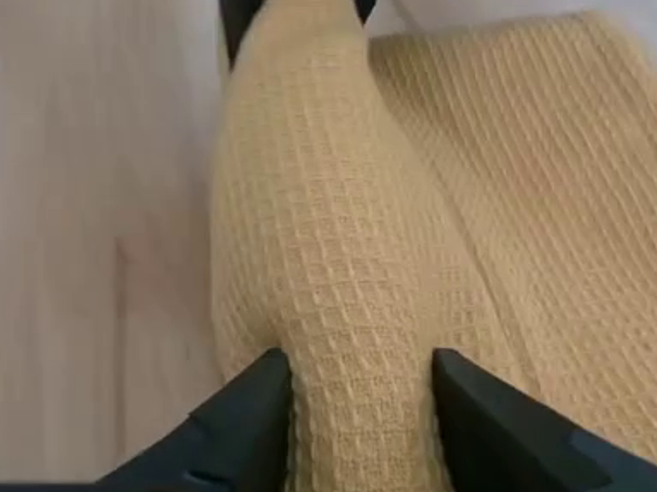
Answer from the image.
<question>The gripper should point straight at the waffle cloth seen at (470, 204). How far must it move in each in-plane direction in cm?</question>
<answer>Right: 3.6 cm, up: 1.7 cm.</answer>
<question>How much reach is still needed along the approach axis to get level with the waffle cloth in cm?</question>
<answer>Approximately 6.3 cm.</answer>
